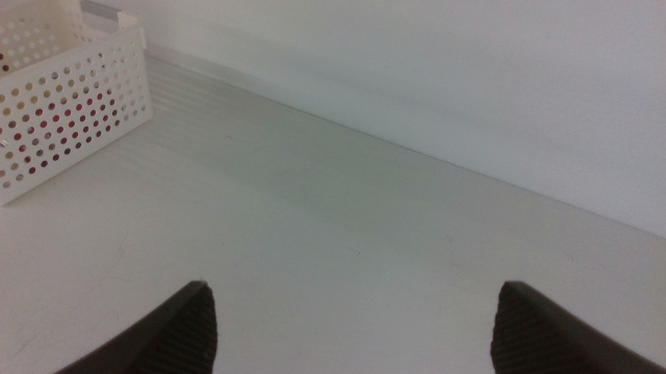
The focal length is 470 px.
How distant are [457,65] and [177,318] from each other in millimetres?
524

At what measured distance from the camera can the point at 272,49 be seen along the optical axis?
69.6 centimetres

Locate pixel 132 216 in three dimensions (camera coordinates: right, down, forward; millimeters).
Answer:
(-231, 34, 545)

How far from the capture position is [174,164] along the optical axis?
62.1cm

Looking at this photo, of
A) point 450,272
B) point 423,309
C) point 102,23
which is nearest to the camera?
point 423,309

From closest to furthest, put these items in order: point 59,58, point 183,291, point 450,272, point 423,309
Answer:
point 183,291
point 423,309
point 450,272
point 59,58

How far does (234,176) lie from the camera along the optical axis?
0.61m

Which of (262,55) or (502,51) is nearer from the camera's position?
(502,51)

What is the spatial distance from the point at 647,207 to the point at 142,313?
549mm

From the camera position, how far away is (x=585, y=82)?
1.620 feet

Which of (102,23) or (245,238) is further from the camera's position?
(102,23)

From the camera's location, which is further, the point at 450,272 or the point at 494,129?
the point at 494,129

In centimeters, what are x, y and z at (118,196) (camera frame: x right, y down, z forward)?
(-25.9, 1.2, 57.1)

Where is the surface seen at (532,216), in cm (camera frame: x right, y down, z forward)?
(23.6, 3.5, 55.9)

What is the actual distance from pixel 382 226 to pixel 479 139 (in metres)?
0.17

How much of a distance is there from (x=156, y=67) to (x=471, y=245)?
61.9 cm

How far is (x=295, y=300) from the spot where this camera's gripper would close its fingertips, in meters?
0.35

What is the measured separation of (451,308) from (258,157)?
0.32m

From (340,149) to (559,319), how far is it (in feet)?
1.86

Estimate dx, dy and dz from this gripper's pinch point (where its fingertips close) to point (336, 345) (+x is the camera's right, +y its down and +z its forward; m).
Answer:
(-0.003, 0.112, 0.306)

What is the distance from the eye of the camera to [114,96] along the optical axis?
623mm

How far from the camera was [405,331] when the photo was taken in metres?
0.44

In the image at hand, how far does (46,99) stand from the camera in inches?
21.08

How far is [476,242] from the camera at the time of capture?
20.66 inches

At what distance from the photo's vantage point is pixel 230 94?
2.509ft

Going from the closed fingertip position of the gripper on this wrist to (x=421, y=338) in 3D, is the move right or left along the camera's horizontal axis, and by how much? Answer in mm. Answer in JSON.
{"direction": "right", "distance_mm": 75}

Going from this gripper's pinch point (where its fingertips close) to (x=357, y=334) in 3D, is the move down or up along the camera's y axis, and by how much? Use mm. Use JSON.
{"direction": "down", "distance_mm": 104}
